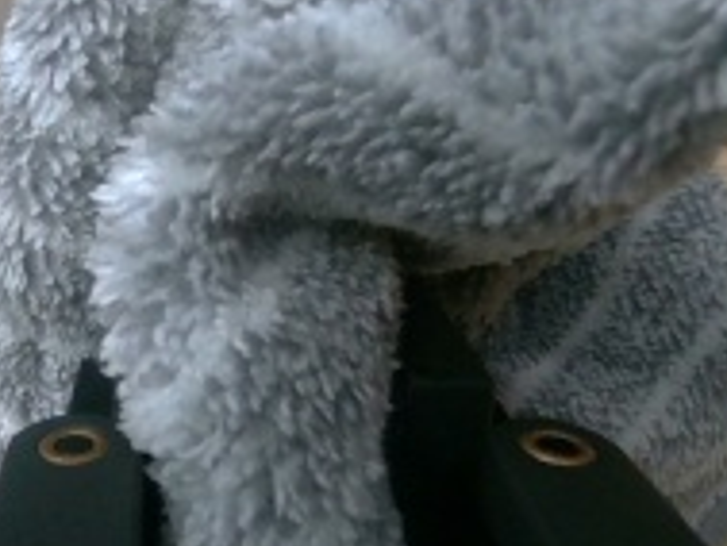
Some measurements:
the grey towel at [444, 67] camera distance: 7 cm.
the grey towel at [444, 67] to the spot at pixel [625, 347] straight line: 6 cm.
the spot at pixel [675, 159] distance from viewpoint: 7 cm.
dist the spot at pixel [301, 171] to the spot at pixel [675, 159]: 3 cm.
